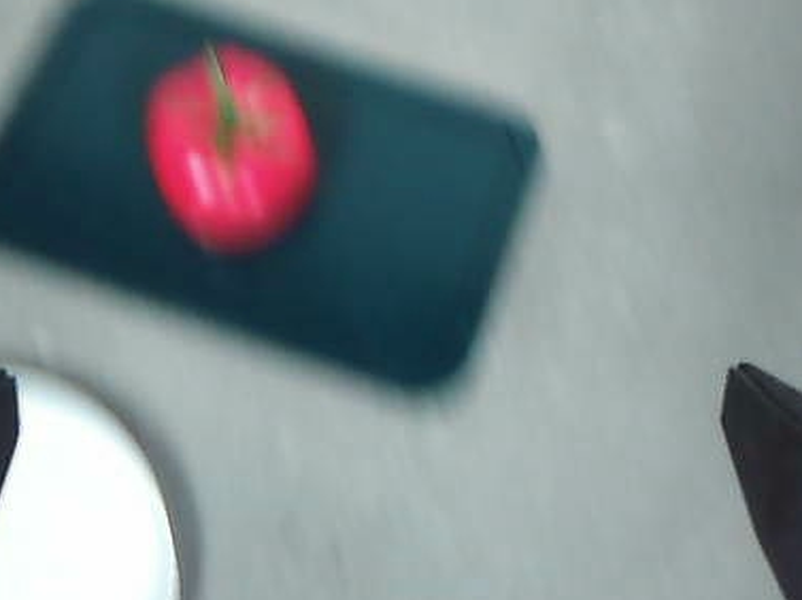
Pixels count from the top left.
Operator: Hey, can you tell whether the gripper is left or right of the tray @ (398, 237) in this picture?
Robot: left
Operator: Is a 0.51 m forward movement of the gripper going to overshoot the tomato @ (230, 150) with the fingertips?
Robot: Yes.
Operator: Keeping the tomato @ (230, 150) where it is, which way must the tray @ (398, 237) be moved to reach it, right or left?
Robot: left
